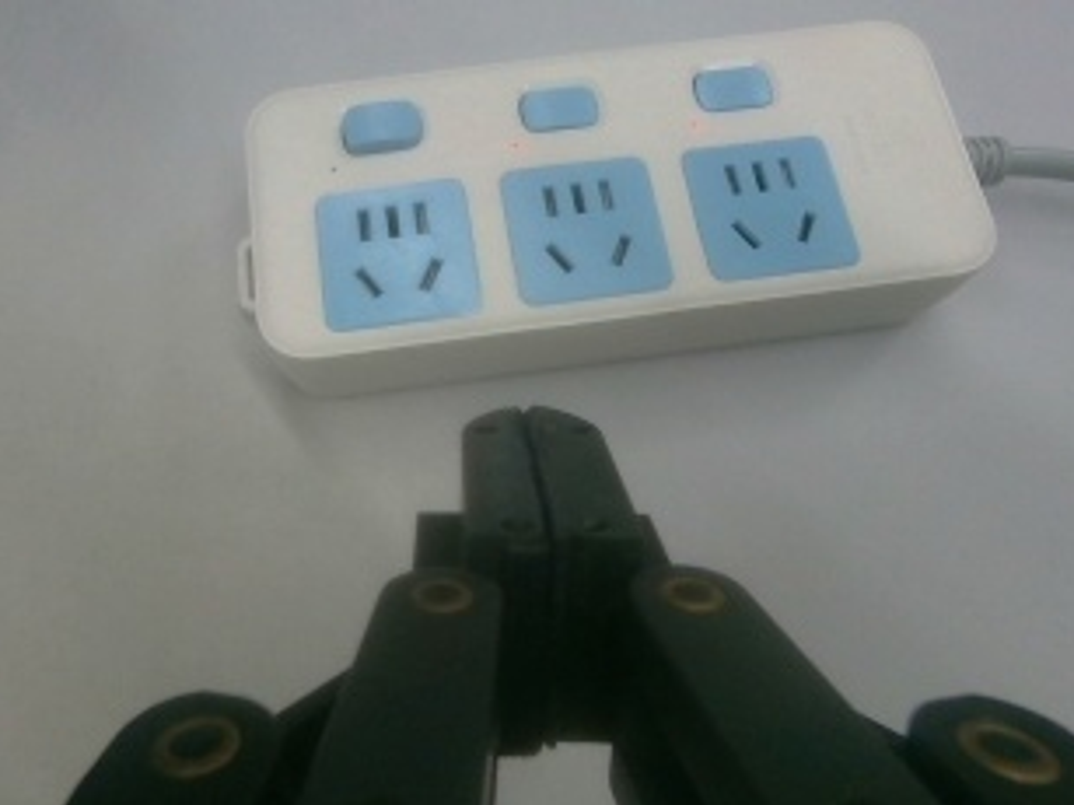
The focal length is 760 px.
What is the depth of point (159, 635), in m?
0.18
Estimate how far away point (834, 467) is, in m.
0.19
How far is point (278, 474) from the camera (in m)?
0.19
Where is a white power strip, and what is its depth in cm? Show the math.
Pixel: (708, 194)
Edge pixels: (243, 251), (965, 161)
Size in pixels = √((965 − 243)² + (251 − 161)²) = 728 px
Actual size ≈ 16.8 cm
Depth = focal length × actual size / size in pixels = 760 × 16.8 / 728 = 17.5 cm
